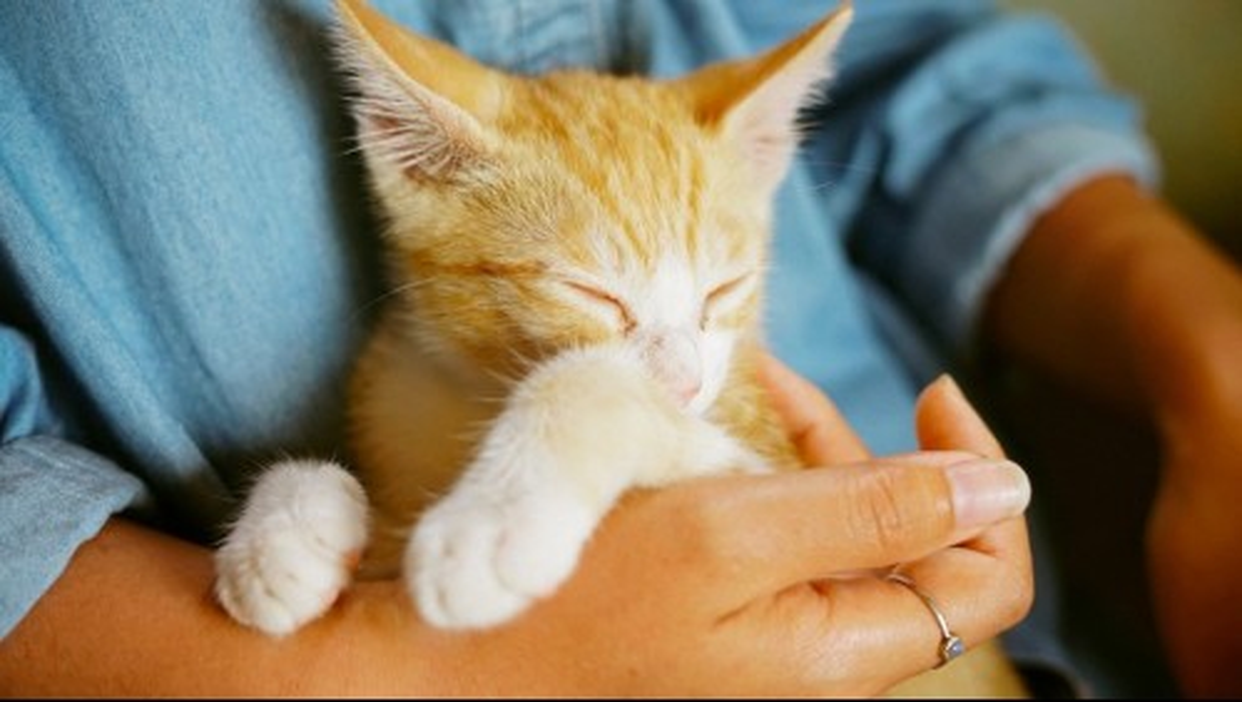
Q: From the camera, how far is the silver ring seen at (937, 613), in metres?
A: From the viewpoint of this photo, the silver ring seen at (937, 613) is 0.246 metres away.
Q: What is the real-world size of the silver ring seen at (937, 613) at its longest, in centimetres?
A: At its longest, the silver ring seen at (937, 613) measures roughly 1.7 centimetres.
